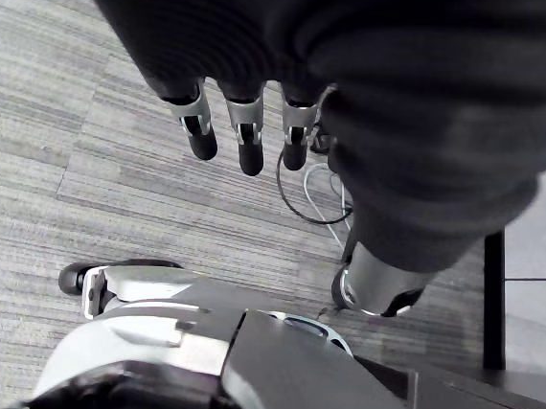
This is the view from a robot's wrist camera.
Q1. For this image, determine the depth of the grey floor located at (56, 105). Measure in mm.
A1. 542

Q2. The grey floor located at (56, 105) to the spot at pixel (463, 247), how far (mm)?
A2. 670

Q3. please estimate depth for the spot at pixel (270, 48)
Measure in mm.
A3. 64

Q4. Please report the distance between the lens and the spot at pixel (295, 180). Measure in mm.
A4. 641

